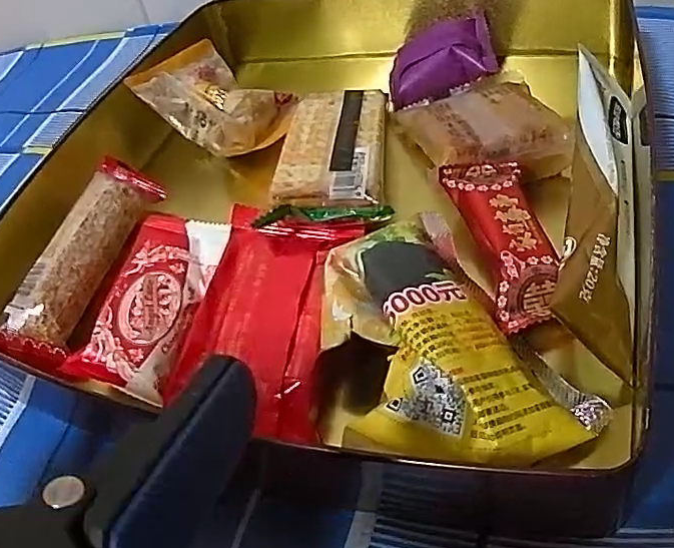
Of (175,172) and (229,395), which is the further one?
(175,172)

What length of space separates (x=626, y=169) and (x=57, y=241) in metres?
0.242

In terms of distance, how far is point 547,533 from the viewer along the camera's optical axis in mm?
155

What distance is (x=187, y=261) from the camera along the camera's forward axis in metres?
0.254

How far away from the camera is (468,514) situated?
15.5 cm

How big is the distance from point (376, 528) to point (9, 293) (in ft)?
0.654

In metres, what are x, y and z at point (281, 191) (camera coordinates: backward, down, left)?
(-0.251, -0.033, 0.023)

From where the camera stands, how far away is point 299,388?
0.201 metres

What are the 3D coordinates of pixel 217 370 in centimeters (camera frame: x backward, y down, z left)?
(-10.2, 1.6, 2.1)

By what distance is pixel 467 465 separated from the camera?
0.427 ft

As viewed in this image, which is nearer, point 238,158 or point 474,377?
point 474,377

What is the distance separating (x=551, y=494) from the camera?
0.130 metres

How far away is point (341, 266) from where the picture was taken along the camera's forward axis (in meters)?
0.212

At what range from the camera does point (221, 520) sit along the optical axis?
19.2cm

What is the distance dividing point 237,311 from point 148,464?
0.488 ft

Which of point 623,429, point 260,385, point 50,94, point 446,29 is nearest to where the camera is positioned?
point 623,429

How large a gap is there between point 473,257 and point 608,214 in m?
0.061

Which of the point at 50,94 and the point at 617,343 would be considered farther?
the point at 50,94

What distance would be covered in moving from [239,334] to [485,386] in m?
0.095

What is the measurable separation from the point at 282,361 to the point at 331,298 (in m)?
0.028

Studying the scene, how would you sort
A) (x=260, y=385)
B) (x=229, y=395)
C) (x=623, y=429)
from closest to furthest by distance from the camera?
(x=229, y=395)
(x=623, y=429)
(x=260, y=385)

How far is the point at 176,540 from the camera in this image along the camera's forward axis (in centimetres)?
8.2

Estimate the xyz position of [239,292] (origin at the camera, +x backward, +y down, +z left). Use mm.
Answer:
(-235, 8, 38)
